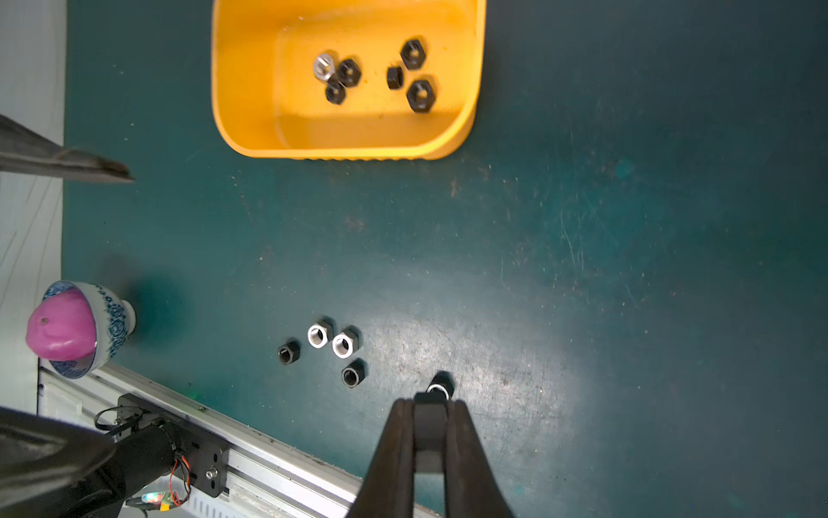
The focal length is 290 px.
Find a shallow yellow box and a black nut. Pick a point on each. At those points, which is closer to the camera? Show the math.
Shallow yellow box: pixel (277, 119), depth ≈ 32.1 cm
Black nut: pixel (421, 96), depth ≈ 27.6 cm
Depths: 27.6 < 32.1
Answer: black nut
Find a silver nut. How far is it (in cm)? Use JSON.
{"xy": [346, 342], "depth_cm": 31.8}
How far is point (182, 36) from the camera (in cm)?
37.1
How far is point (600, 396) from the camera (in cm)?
24.7
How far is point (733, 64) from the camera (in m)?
0.215
